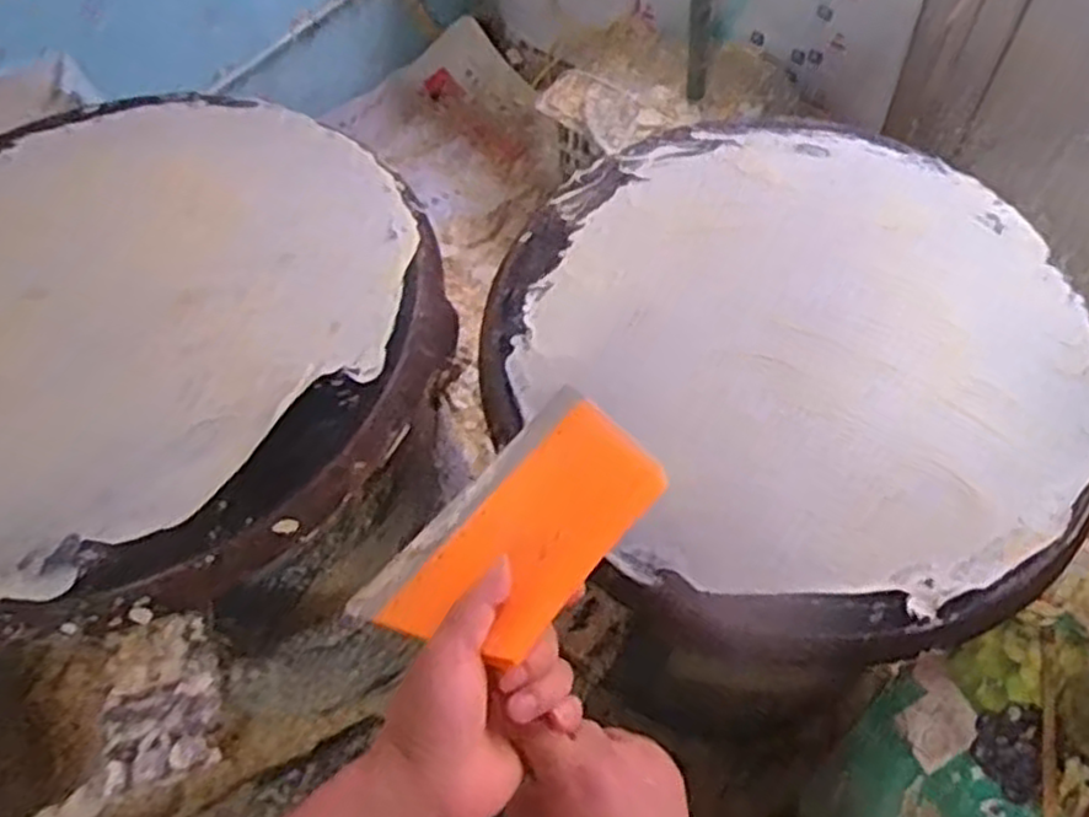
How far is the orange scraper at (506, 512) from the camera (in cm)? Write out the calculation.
Edges: (419, 639), (626, 433)
Physical size: about 17.8 cm
Size in pixels = sqrt((626 - 419)^2 + (639 - 433)^2) = 292 px
Focal length: about 850 px
Distance = focal length * physical size / size in pixels = 850 * 17.8 / 292 = 51.8 cm
